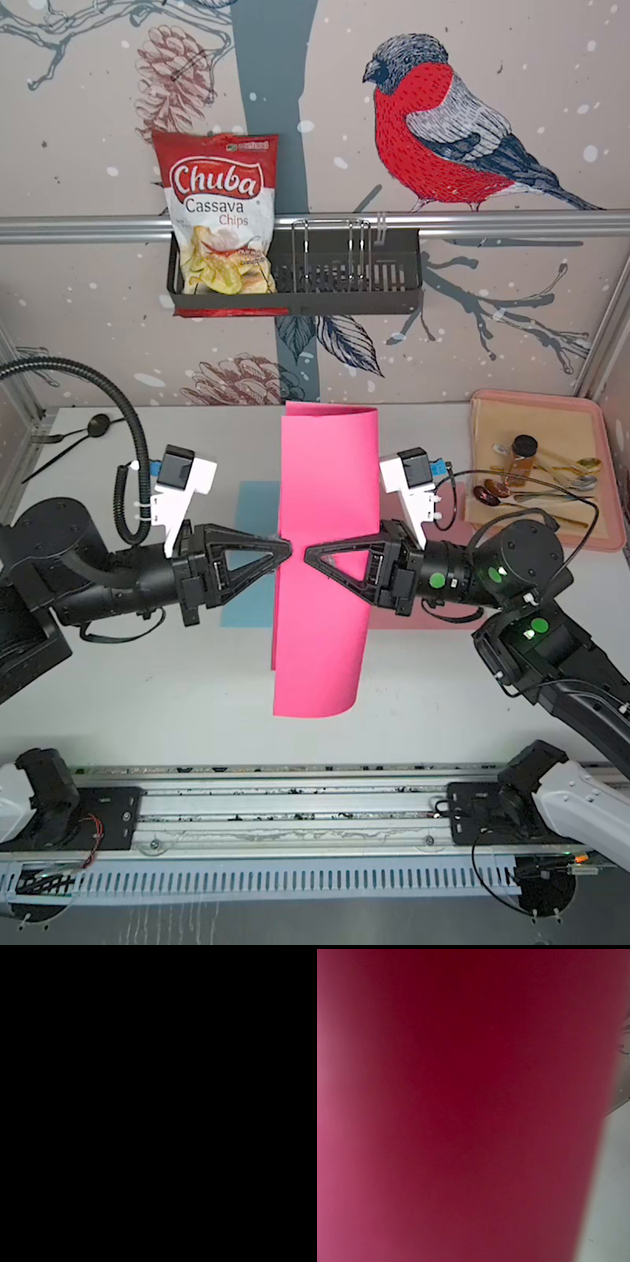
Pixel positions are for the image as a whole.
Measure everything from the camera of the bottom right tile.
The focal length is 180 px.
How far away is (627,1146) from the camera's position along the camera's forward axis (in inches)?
21.14

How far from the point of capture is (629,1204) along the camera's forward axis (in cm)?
42.5

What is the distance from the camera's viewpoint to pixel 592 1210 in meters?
0.463

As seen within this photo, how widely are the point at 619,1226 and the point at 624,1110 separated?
39.0cm

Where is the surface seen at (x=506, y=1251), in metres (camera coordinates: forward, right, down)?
(0.071, 0.013, 0.054)

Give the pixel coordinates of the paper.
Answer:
(453, 1111)

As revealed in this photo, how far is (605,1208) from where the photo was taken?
0.449 metres

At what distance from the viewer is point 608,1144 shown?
1.911 feet

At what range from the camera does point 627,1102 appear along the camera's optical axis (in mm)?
670

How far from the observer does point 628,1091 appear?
747 mm

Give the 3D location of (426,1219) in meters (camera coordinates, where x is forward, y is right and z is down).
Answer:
(0.067, -0.018, 0.041)

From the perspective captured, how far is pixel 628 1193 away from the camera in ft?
1.456
